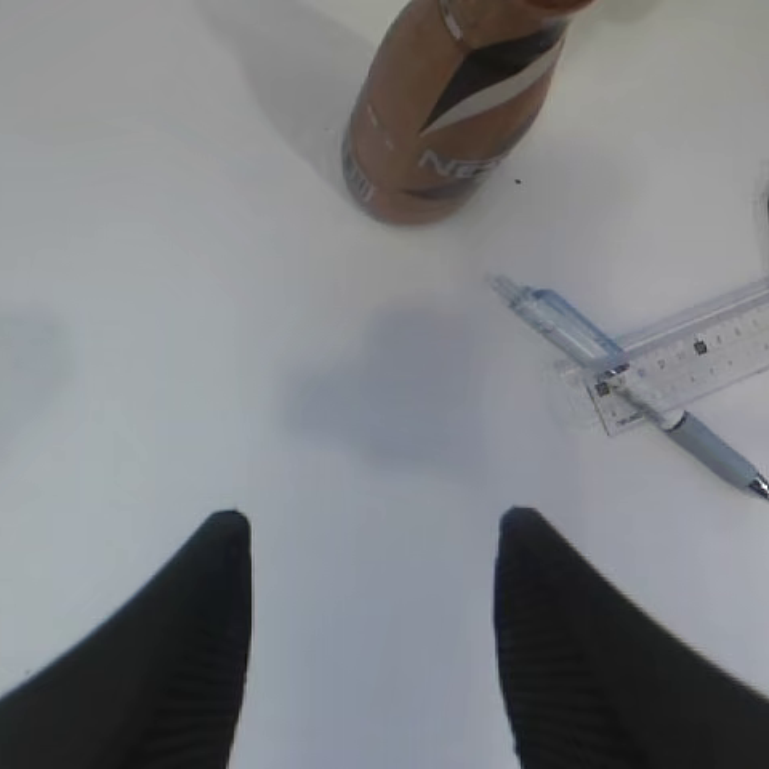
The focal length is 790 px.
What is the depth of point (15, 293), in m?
0.29
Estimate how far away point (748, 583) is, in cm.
32.8
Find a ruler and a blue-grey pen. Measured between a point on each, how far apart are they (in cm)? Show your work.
Ruler: pixel (707, 348), depth ≈ 33.4 cm
Blue-grey pen: pixel (540, 308), depth ≈ 32.6 cm
Offset in the image plane ≈ 7.4 cm
Depth offset = 33.4 - 32.6 = 0.8 cm
Straight-line distance = √(offset in the image plane² + depth offset²) = √(7.4² + 0.8²) = 7.4 cm
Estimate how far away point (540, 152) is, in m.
0.35
